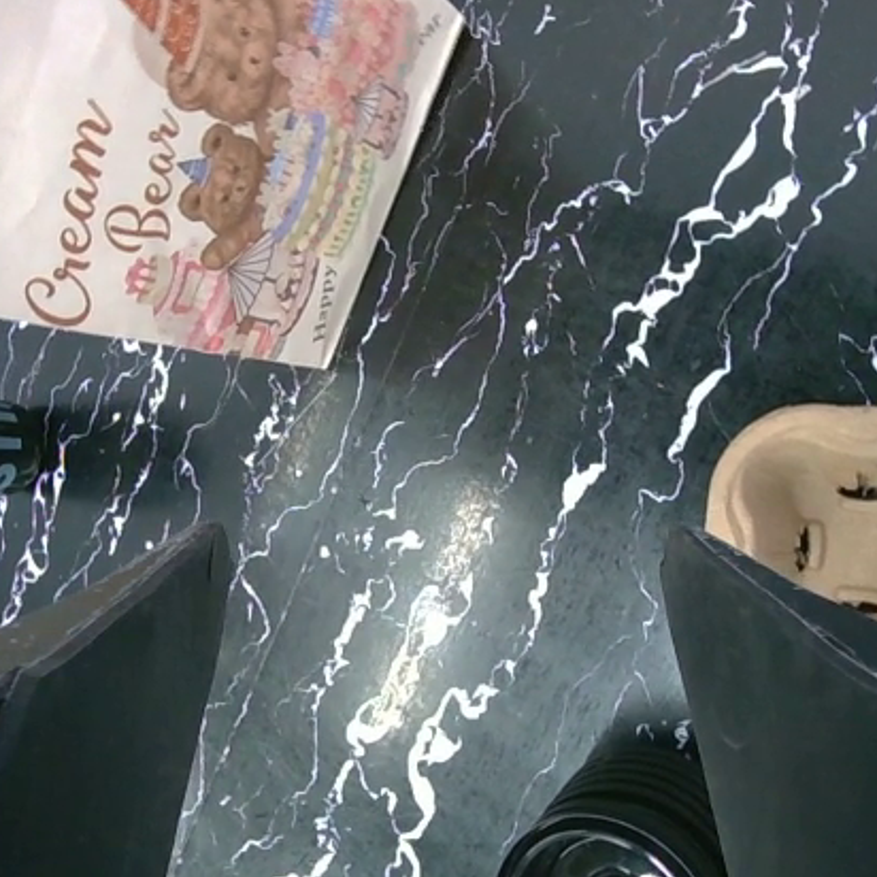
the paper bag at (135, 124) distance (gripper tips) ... 25 centimetres.
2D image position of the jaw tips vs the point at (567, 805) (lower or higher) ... Higher.
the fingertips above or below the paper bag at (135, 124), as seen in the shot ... Below.
